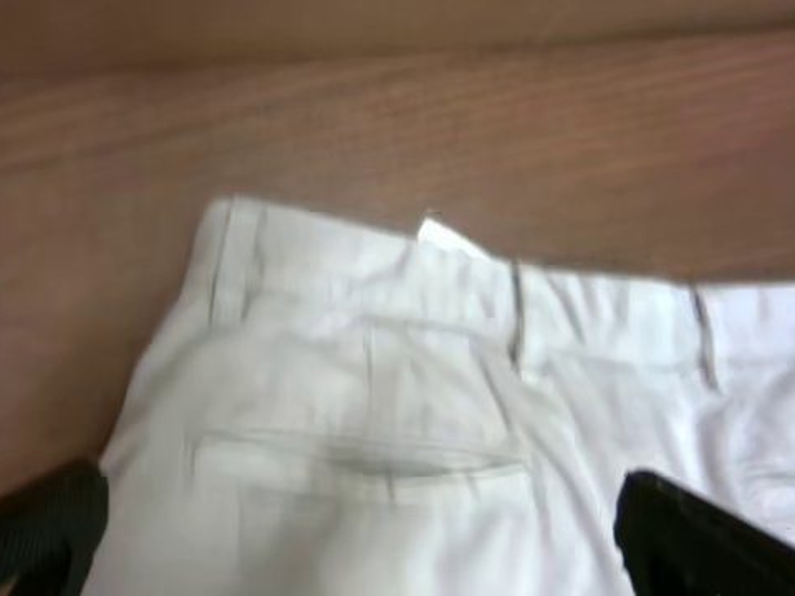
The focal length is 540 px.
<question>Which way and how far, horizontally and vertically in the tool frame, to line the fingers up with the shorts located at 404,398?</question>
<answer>right 19 mm, down 76 mm</answer>
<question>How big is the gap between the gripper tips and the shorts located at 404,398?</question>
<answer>151 mm</answer>
